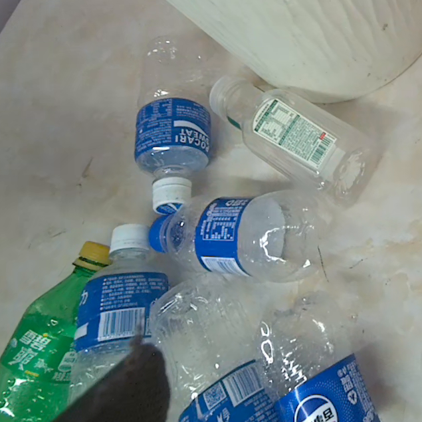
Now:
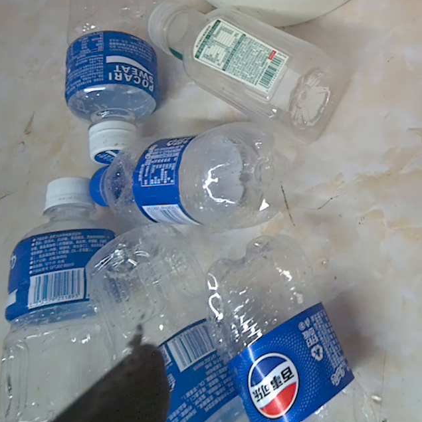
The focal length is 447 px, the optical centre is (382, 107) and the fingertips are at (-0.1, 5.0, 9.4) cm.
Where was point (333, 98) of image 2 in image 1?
[367, 172]
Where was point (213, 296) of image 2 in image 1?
[265, 342]
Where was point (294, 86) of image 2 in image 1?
[339, 162]
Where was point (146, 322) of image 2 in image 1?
[202, 361]
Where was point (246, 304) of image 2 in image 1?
[295, 351]
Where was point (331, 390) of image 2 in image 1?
out of view
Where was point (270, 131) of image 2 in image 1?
[315, 199]
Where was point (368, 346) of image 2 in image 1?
[390, 395]
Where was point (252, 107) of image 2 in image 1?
[297, 175]
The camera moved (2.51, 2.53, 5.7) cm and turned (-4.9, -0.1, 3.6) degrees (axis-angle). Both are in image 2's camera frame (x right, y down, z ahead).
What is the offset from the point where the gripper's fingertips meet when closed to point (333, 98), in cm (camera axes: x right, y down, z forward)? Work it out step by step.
Same point in image 1: (367, 172)
Lens distortion: small
Without the rotation = (367, 172) rotated by (4.9, 0.1, -3.6) degrees = (371, 134)
Parallax in x = 371 − 333 = 38 px
Pixels from centre = 371 − 382 = -11 px
Depth = (focal length × move right − pixels from centre × move ahead) ÷ parallax = (447 × 2.51 − (-11) × 5.7) ÷ 38 = (1121.97 − (-62.7)) ÷ 38 = 1184.67 ÷ 38 = 31.2 cm
Right of the camera = (x − centre x) × depth ÷ focal length = (333 − 382) × 31.2 ÷ 447 = -3.4 cm
Down from the camera = (y − centre y) × depth ÷ focal length = (98 − 107) × 31.2 ÷ 447 = -0.6 cm
From the fingertips = (right, down, depth) − fingertips = (-3.4, -0.6, 31.2) − (-0.1, 5.0, 9.4) = (-3.3, -5.6, 21.8) cm
Between the fingers? no
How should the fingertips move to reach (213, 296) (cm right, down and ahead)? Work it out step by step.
Same point in image 1: (265, 342)
Lens distortion: small
Without the rotation = (265, 342) rotated by (4.9, 0.1, -3.6) degrees = (284, 302)
Parallax in x = 284 − 213 = 71 px
Pixels from centre = 284 − 382 = -98 px
Depth = (focal length × move right − pixels from centre × move ahead) ÷ parallax = (447 × 2.51 − (-98) × 5.7) ÷ 71 = (1121.97 − (-558.6)) ÷ 71 = 1680.57 ÷ 71 = 23.7 cm
Right of the camera ≈ -9.0 cm
Down from the camera ≈ 9.4 cm
From the fingertips = (right, down, depth) − fingertips = (-9.0, 9.4, 23.7) − (-0.1, 5.0, 9.4) = (-8.9, 4.4, 14.3) cm
Between the fingers? no
